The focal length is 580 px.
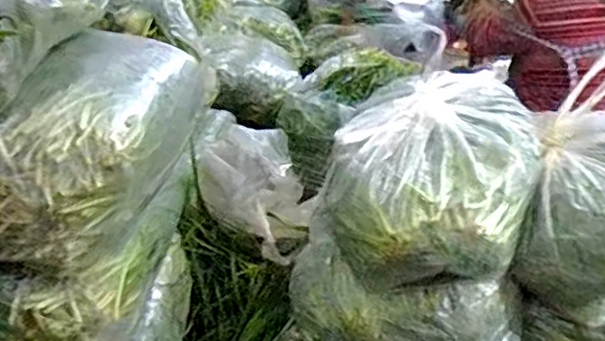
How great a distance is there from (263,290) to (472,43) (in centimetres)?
84.7

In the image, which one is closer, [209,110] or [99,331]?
[99,331]

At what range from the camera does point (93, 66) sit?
872 mm

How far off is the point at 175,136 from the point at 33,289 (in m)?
0.344

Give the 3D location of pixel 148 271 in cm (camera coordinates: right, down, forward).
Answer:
(-25.2, 16.5, 94.2)

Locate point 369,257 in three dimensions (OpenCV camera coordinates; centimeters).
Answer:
(10.0, 13.0, 86.9)

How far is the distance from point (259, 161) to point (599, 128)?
2.362 ft

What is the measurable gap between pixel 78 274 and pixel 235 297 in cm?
54.9

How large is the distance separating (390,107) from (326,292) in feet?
1.112

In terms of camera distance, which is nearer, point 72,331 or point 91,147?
point 91,147

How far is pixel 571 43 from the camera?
1250 millimetres

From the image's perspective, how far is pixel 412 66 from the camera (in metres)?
1.799

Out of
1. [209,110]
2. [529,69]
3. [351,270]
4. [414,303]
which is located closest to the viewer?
[414,303]

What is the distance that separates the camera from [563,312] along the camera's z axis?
862 millimetres

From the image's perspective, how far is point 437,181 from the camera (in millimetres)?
841

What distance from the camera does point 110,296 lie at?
808 millimetres

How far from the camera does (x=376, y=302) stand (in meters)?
0.874

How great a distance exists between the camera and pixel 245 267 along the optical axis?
1316 millimetres

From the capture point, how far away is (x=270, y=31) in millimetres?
2290

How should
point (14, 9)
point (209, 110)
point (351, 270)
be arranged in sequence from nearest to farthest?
1. point (14, 9)
2. point (351, 270)
3. point (209, 110)

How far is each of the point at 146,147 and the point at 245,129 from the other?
0.599 meters

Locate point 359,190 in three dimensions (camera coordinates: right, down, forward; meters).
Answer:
(0.086, 0.030, 0.873)

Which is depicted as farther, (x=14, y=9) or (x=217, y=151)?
(x=217, y=151)
